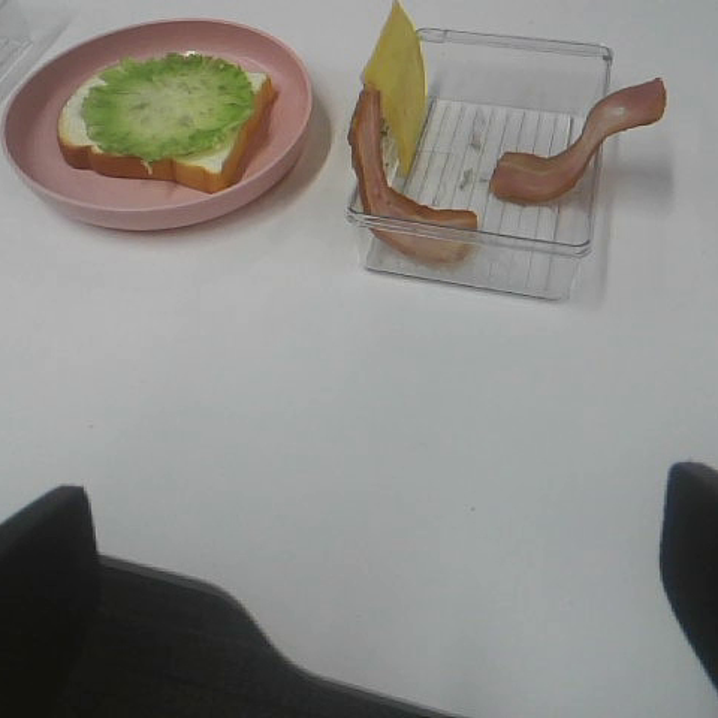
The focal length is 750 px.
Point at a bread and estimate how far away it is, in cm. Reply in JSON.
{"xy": [210, 171], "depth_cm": 46.2}
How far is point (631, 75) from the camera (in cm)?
53.8
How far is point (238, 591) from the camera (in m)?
0.33
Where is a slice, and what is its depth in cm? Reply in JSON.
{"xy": [177, 118], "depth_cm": 47.8}
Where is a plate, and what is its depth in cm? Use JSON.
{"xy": [90, 198], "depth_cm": 47.7}
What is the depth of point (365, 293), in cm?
42.9
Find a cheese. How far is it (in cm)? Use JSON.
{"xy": [395, 66], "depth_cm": 45.2}
